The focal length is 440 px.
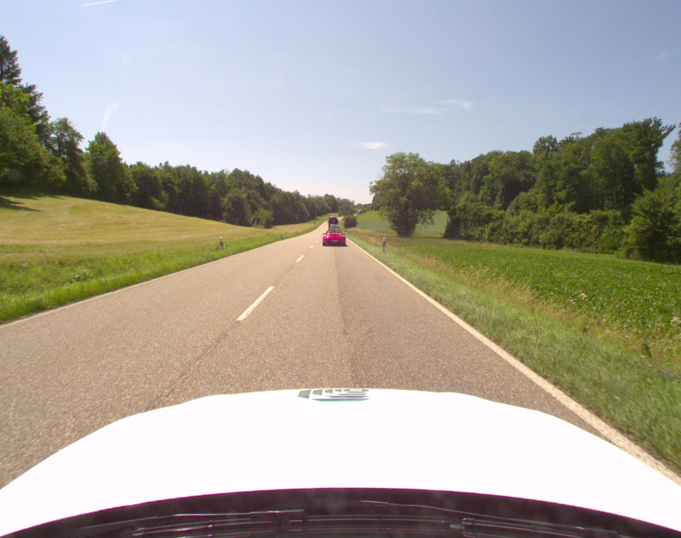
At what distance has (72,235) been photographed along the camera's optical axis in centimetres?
2256

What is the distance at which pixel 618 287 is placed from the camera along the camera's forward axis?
75.4ft

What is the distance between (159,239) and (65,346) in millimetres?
23604

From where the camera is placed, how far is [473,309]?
7.64 m

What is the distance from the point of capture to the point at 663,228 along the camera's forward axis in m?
56.7

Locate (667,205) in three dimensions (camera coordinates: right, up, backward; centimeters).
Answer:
(4057, 797, -5502)

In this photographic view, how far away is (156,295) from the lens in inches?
380

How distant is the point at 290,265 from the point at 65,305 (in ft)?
30.7

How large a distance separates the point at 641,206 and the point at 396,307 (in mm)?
62920

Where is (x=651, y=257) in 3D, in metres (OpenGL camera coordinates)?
(41.06, 1.72, -59.23)

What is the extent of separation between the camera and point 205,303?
28.9ft

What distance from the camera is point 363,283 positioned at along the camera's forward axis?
38.7ft

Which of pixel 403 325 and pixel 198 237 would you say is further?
pixel 198 237

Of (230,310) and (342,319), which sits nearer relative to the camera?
(342,319)

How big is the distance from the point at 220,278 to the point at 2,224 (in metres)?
17.8

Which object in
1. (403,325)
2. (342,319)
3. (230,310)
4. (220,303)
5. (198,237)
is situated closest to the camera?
(403,325)

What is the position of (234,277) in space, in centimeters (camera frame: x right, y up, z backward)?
(-324, -22, -1315)

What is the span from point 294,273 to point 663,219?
196 feet

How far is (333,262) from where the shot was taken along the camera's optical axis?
61.2ft

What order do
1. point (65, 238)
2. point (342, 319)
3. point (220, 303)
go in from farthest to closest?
1. point (65, 238)
2. point (220, 303)
3. point (342, 319)

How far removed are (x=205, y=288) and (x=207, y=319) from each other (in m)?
3.63

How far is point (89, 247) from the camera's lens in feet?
55.0
